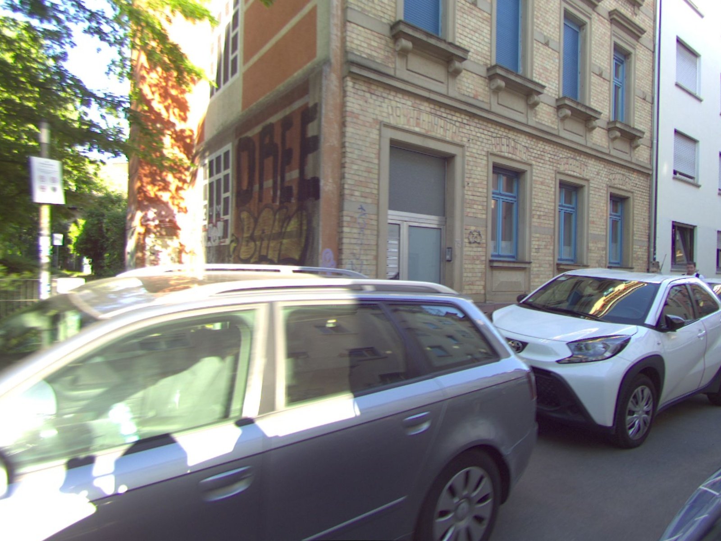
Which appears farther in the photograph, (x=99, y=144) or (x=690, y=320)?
(x=99, y=144)

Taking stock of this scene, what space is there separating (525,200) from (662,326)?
5210 millimetres

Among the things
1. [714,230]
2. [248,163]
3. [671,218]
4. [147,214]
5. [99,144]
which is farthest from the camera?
[714,230]

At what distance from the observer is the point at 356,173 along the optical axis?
6.56 m

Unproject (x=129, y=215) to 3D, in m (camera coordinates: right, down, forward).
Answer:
(-6.54, -1.51, 12.51)

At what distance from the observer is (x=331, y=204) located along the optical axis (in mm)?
6450

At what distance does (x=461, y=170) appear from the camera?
7.92 metres

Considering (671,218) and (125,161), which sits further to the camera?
(671,218)

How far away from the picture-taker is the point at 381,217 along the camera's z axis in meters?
6.85

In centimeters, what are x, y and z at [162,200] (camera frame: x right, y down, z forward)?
(-520, -177, 1165)

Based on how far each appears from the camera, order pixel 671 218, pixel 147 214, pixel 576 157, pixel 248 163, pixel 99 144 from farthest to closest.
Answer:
pixel 671 218, pixel 147 214, pixel 576 157, pixel 248 163, pixel 99 144

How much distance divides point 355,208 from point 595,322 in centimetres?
351

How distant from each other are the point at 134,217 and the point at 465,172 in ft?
28.5

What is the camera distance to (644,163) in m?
11.9

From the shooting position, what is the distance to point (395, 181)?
733 cm

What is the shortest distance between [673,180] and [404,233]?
1054cm

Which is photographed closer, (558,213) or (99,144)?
(99,144)

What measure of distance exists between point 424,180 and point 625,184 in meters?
6.67

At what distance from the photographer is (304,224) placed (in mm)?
6804

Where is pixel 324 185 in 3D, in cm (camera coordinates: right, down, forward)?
(-52, -118, 641)

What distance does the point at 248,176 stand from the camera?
8728mm

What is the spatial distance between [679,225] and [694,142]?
2.79 meters

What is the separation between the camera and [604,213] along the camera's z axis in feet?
36.0
